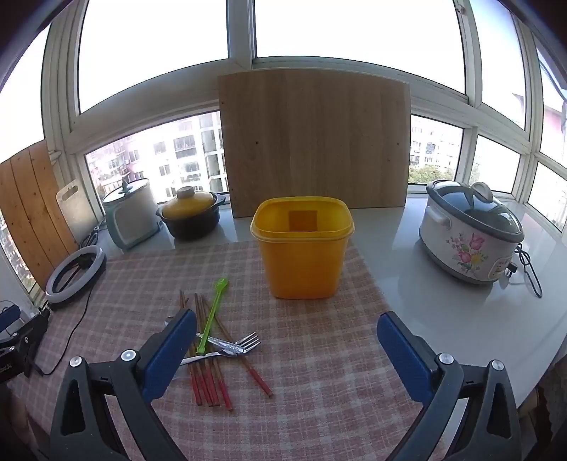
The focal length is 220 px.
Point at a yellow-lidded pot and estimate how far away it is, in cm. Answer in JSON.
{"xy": [190, 202], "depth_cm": 49.9}
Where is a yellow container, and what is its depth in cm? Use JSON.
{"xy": [302, 234], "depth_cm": 27.4}
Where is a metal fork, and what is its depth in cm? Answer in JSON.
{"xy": [251, 341], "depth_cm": 30.1}
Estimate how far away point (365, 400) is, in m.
0.21
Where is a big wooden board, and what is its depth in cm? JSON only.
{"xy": [302, 132], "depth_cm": 51.1}
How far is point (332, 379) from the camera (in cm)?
24.5
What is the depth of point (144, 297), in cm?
37.3
